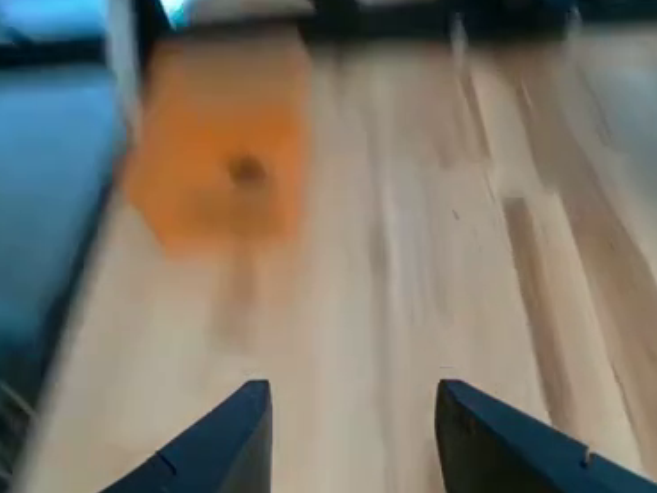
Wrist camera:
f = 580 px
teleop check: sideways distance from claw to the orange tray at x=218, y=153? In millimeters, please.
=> Left: 94 mm.
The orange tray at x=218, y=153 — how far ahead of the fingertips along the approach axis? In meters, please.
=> ~0.430 m.
